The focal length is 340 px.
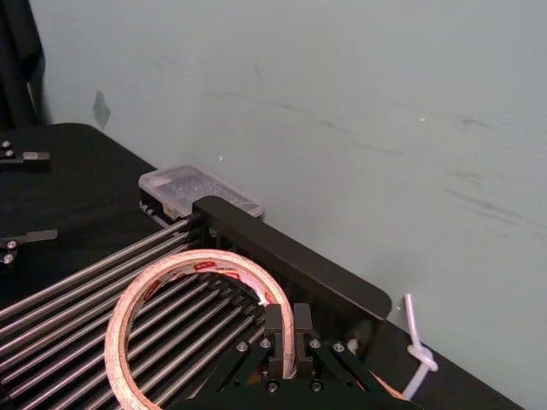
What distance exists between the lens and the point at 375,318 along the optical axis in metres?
0.253

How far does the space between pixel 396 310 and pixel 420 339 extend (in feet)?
0.123

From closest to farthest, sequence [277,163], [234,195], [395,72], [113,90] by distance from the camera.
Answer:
[395,72]
[277,163]
[234,195]
[113,90]

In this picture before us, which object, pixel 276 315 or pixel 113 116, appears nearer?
pixel 276 315

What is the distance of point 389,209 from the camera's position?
0.330 m

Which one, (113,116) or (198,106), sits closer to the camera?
(198,106)

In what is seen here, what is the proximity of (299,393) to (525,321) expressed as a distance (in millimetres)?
266

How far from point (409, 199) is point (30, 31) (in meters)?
0.882

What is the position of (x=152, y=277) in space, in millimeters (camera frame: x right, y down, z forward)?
(-67, 37, 182)

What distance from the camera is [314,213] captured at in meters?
0.395

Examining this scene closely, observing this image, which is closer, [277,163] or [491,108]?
[491,108]

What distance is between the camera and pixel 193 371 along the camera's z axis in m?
0.271

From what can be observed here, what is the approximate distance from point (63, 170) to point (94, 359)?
15.22 inches

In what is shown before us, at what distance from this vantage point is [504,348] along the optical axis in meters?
0.302

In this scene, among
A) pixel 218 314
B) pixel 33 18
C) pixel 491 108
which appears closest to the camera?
pixel 491 108

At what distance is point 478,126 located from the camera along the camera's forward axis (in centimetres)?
25.8

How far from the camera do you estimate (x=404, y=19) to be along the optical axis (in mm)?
268

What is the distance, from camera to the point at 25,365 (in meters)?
0.258

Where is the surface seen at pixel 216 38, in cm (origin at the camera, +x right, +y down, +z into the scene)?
(-7.1, -20.9, 40.6)

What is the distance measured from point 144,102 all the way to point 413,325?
1.672 ft

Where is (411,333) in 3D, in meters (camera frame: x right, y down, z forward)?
(0.139, 0.126, 0.341)

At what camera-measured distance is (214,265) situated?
0.636ft

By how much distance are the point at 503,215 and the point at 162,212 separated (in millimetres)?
371
